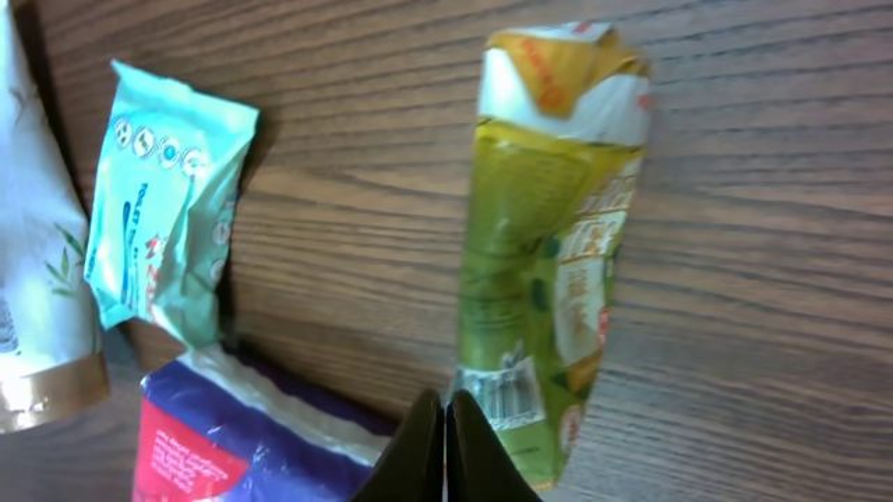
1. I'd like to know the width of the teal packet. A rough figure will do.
6 centimetres.
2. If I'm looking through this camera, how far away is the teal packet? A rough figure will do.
19 centimetres.
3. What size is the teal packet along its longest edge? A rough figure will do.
11 centimetres.
